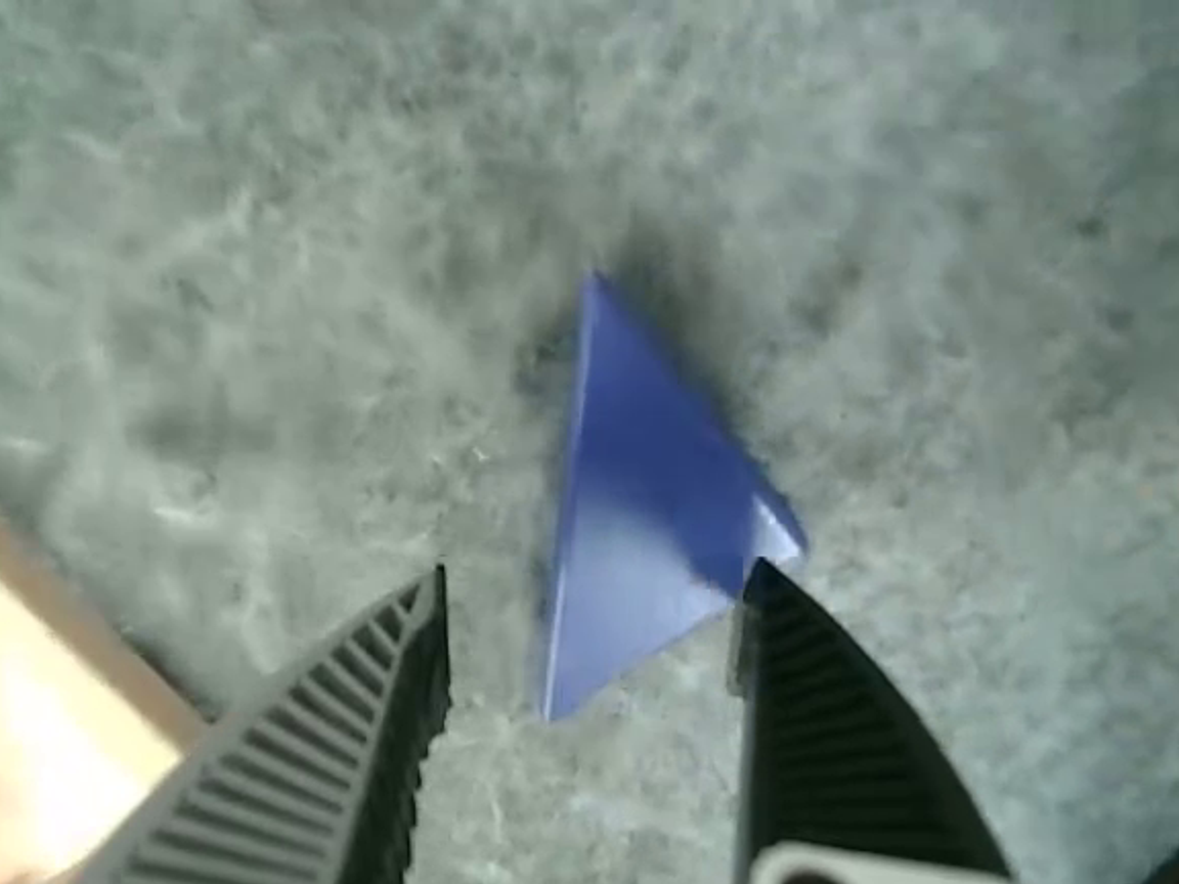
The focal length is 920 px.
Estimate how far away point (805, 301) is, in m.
0.121
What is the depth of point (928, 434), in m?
0.128
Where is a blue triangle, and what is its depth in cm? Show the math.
Location: (672, 512)
Edge pixels: (564, 495), (798, 520)
Apparent size = sqrt((798 - 564)^2 + (520 - 495)^2) = 235 px
Physical size ≈ 3.2 cm
Distance from the camera = focal length * physical size / apparent size = 920 * 3.2 / 235 = 12.5 cm
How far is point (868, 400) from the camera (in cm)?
12.6
